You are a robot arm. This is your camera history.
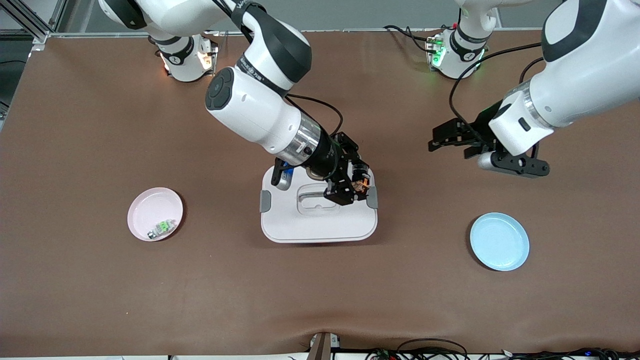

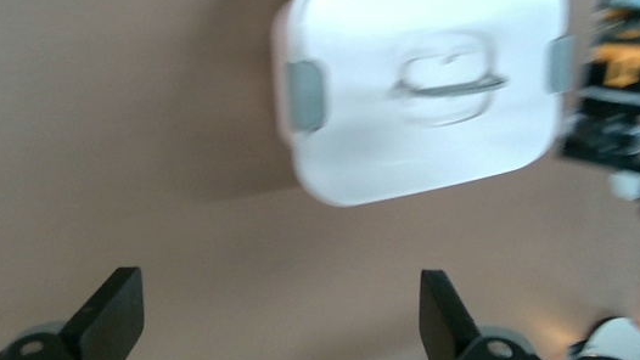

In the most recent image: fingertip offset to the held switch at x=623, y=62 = Right: 6in / up: 3in / forward: 2in
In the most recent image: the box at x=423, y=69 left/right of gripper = Right
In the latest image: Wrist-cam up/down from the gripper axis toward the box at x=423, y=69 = Up
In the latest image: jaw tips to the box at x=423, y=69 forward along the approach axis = 12in
